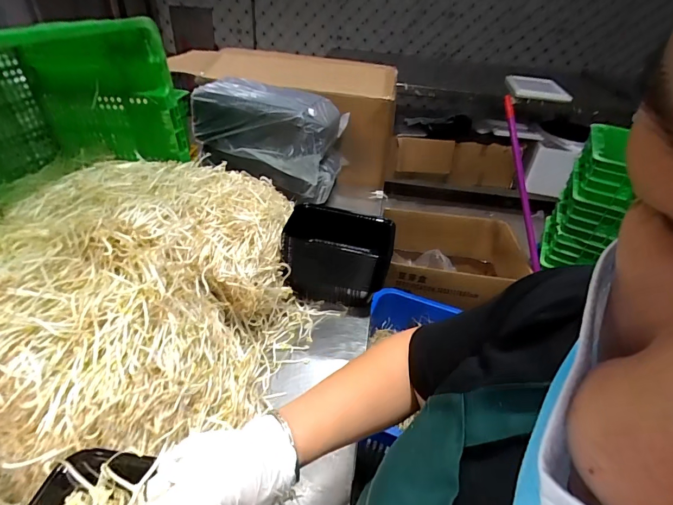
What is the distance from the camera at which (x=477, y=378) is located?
0.255 meters

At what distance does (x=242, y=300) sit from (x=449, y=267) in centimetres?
121.6

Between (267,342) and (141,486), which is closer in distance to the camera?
(141,486)

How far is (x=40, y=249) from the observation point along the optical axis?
468 millimetres

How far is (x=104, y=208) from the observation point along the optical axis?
1.876 ft

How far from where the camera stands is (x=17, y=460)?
346 mm

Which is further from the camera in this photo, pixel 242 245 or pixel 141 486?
pixel 242 245

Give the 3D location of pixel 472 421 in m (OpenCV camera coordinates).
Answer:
(0.081, 0.101, 0.225)

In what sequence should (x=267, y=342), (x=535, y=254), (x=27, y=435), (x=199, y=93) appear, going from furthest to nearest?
(x=535, y=254), (x=199, y=93), (x=267, y=342), (x=27, y=435)

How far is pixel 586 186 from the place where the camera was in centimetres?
107.4

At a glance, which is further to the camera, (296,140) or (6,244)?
(296,140)

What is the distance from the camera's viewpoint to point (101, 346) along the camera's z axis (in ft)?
1.328

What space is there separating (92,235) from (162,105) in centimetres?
33.6

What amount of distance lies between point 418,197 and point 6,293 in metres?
2.561

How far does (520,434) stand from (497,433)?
0.50 inches

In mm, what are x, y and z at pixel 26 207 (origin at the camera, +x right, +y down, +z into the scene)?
(-508, -74, 615)

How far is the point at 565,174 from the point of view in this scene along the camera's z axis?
2.480 metres

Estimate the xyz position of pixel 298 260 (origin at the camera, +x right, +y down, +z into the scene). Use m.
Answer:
(-0.061, 0.013, 0.608)

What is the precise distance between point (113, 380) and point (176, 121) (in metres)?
0.541

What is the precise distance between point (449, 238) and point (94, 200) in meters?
1.384

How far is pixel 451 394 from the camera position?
0.249 m

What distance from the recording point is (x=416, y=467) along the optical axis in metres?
0.235

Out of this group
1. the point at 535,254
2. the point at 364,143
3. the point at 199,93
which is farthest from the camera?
the point at 535,254
